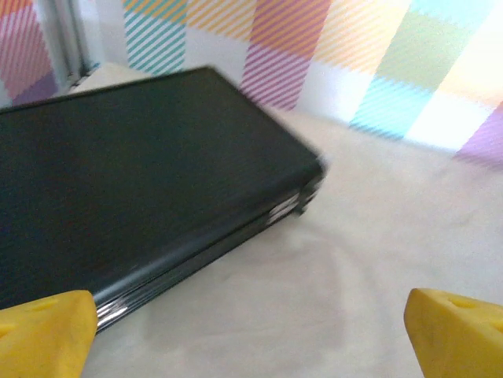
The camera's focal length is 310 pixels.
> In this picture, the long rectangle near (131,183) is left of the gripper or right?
Left, no doubt.
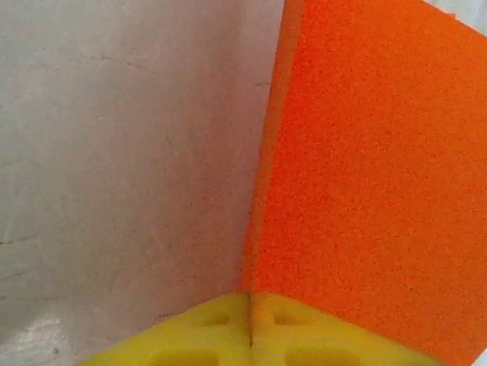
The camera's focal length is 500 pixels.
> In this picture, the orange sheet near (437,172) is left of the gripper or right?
Right, no doubt.
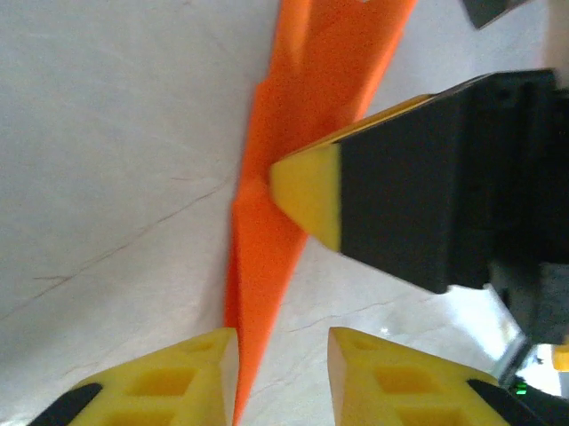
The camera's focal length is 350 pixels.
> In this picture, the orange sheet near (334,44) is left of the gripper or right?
Right, no doubt.
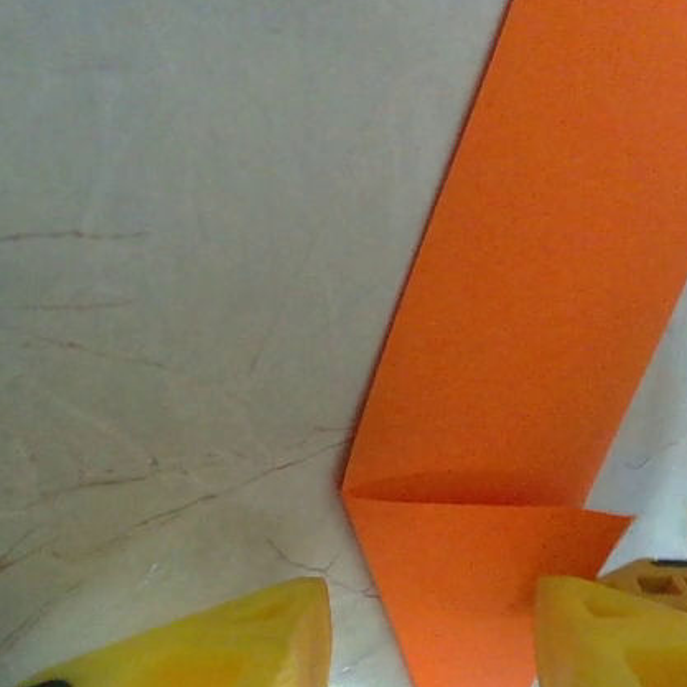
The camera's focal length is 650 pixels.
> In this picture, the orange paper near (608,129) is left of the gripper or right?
Right, no doubt.
